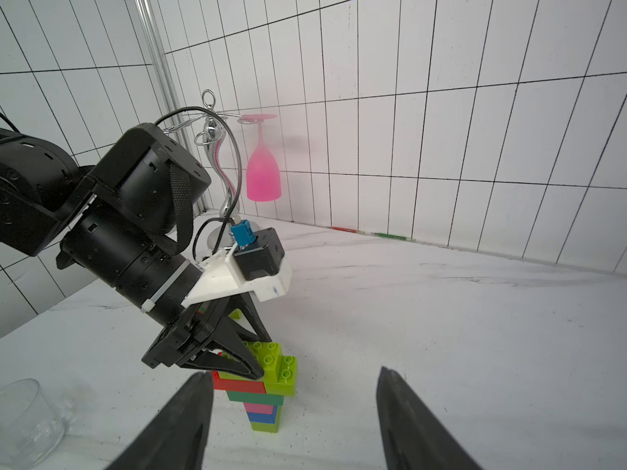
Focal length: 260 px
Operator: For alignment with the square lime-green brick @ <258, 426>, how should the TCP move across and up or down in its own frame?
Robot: Left by 4.5 centimeters; down by 24.8 centimeters.
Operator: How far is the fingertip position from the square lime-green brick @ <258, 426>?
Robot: 28.1 centimeters.
